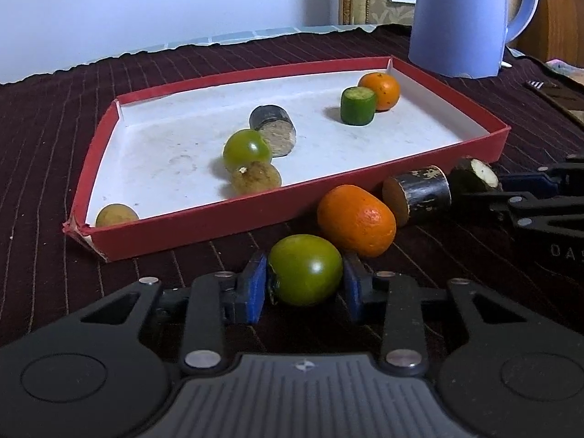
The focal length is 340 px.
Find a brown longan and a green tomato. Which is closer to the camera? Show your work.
Brown longan: at (256, 177), depth ≈ 20.8 cm
Green tomato: at (305, 269), depth ≈ 13.2 cm
Compare the depths: 13.2 < 20.8
Closer to the camera: green tomato
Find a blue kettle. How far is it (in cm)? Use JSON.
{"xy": [467, 4], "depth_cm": 39.0}
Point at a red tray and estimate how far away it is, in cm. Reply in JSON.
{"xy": [289, 201], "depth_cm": 19.5}
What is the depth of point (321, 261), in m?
0.14
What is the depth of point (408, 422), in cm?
4.3
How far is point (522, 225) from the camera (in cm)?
13.6
